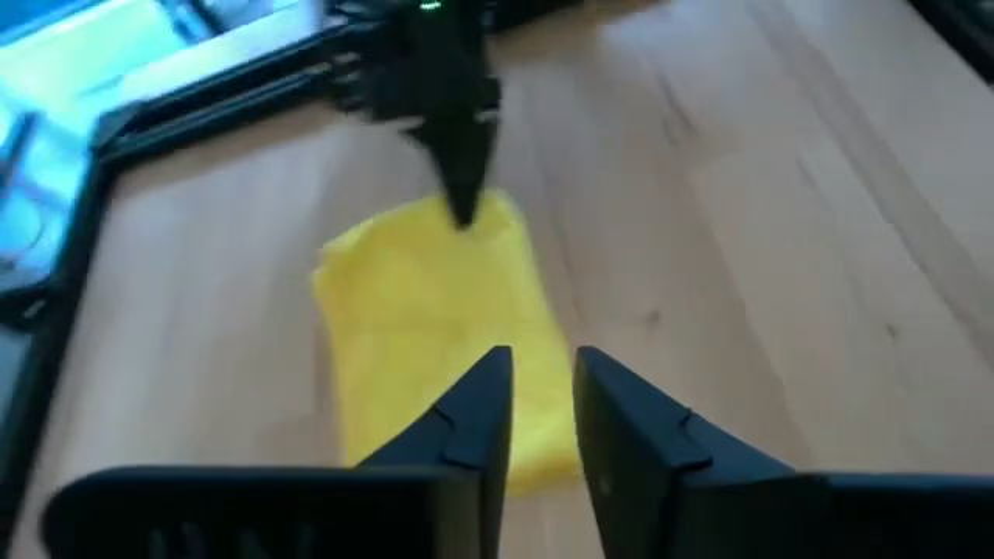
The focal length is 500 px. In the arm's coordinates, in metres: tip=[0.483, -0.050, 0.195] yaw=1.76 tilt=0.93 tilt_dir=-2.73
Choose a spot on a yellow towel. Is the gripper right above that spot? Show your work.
Yellow towel: pixel (429, 295)
Where the gripper would land: (624, 499)
Offset right in the picture ≈ -0.118 m
Offset up in the picture ≈ 0.138 m
Picture right, in the arm's axes = (cos(yaw), sin(yaw)) = (cos(1.76), sin(1.76)) = (-0.188, 0.982)
Picture up, in the arm's axes = (-sin(yaw), cos(yaw)) = (-0.982, -0.188)
Move = offset right · picture right + offset up · picture up = -0.118 · (-0.188, 0.982) + 0.138 · (-0.982, -0.188) = (-0.113, -0.142) m
Target = tip + move = (0.483, -0.050) + (-0.113, -0.142) = (0.370, -0.192) m
Distance to move = √((-0.113)² + (-0.142)²) = 0.181 m
Lined up (within 0.02 m)? 0.181 ≥ 0.02, so no
